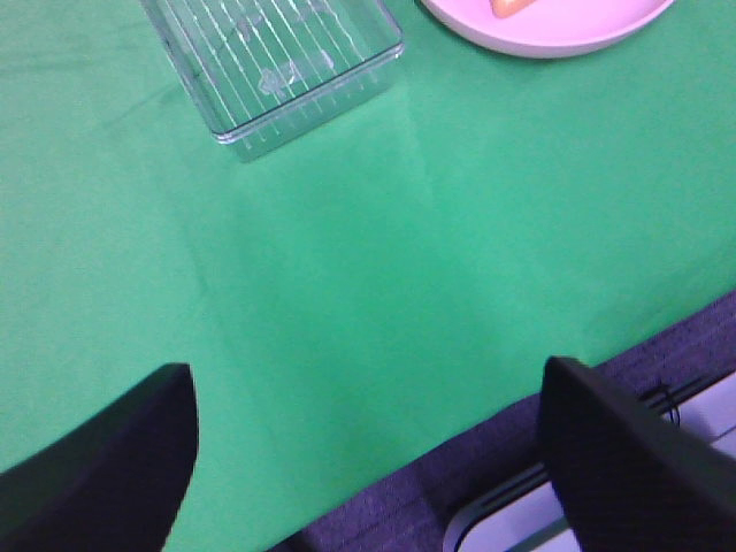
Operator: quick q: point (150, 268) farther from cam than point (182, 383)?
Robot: yep
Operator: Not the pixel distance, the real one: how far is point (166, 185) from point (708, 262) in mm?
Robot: 353 mm
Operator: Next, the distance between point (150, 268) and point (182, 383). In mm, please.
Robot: 276 mm
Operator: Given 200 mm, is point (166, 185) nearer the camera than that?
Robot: nope
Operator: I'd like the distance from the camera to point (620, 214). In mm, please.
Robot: 369 mm
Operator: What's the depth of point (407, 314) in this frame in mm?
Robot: 354 mm
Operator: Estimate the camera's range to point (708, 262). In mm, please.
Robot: 359 mm
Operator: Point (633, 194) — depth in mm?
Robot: 372 mm
